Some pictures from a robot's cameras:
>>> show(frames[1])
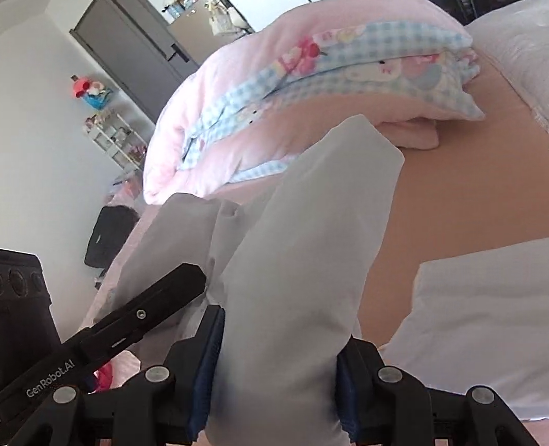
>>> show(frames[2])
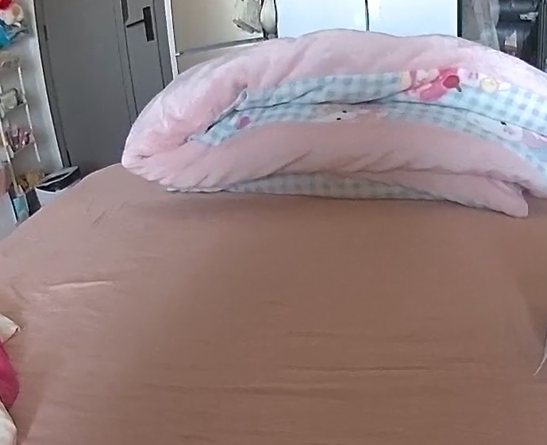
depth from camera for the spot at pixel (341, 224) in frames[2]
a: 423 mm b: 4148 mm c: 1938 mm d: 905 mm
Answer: d
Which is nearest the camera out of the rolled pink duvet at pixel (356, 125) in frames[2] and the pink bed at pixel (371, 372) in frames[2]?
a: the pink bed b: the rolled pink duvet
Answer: a
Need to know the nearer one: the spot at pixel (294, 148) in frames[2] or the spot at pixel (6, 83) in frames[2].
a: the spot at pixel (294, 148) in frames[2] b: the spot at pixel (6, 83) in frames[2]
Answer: a
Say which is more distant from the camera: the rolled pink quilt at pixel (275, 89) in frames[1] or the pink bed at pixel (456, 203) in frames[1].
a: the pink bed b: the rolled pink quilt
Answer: b
